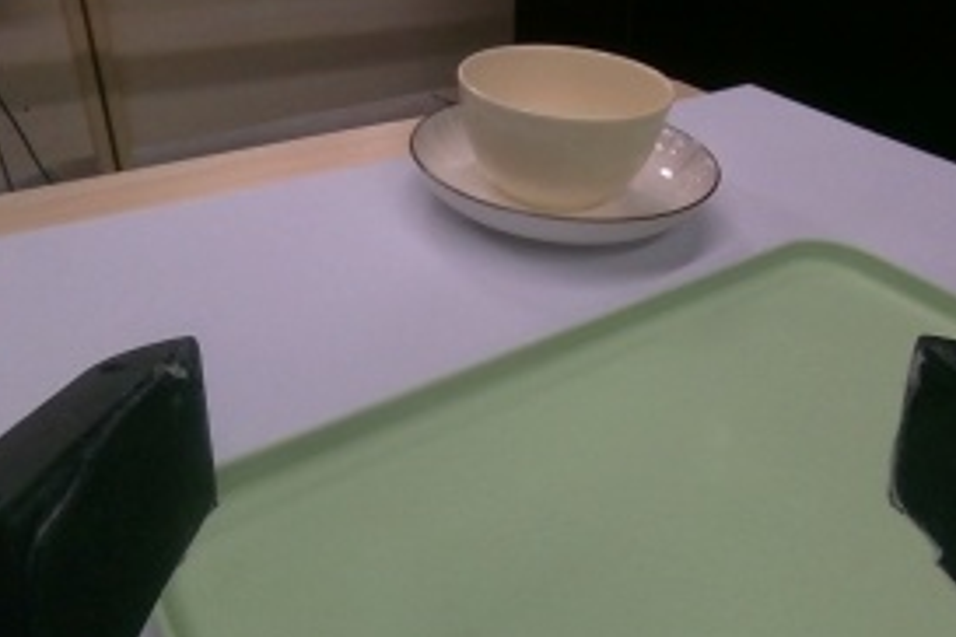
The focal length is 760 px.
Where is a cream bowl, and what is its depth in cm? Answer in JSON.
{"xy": [558, 148], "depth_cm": 38.3}
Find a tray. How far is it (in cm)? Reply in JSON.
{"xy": [590, 547], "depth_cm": 24.8}
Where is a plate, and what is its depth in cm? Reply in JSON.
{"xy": [677, 183], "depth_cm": 45.0}
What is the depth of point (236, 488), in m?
0.254
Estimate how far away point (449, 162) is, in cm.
46.8
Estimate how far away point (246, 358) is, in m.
0.321
